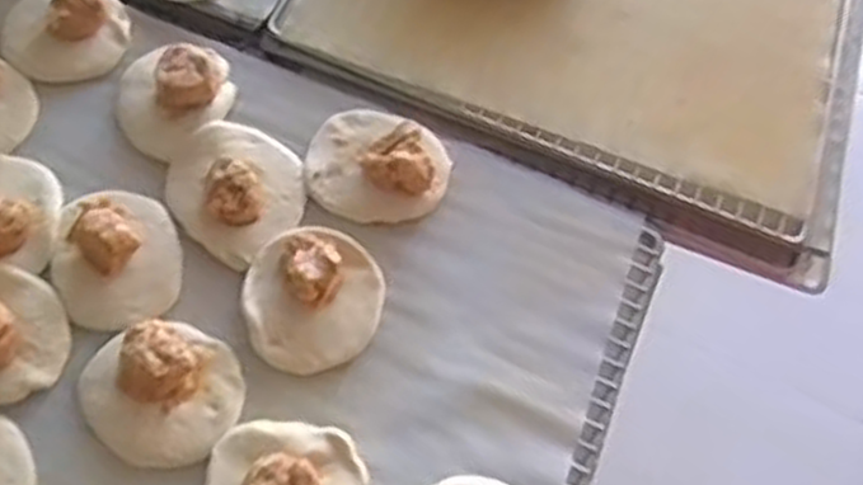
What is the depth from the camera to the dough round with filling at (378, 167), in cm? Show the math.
Edges: (304, 167), (452, 167)
Real size across the line of sight ≈ 9.8 cm
Apparent size = 452 − 304 = 148 px
Focal length ≈ 990 px
Depth = focal length × real size ÷ apparent size = 990 × 9.8 ÷ 148 = 65.6 cm
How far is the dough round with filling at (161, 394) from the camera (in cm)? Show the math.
Edges: (77, 394), (246, 394)
Real size across the line of sight ≈ 9.6 cm
Apparent size = 246 − 77 = 169 px
Depth = focal length × real size ÷ apparent size = 990 × 9.6 ÷ 169 = 56.2 cm
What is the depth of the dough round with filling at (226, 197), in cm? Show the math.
Edges: (191, 136), (298, 225)
Real size across the line of sight ≈ 9.1 cm
Apparent size = √((298 − 191)² + (225 − 136)²) = 139 px
Depth = focal length × real size ÷ apparent size = 990 × 9.1 ÷ 139 = 64.8 cm
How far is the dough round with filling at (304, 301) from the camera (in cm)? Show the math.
Edges: (313, 226), (313, 375)
Real size across the line of sight ≈ 9.1 cm
Apparent size = 375 − 226 = 149 px
Depth = focal length × real size ÷ apparent size = 990 × 9.1 ÷ 149 = 60.5 cm
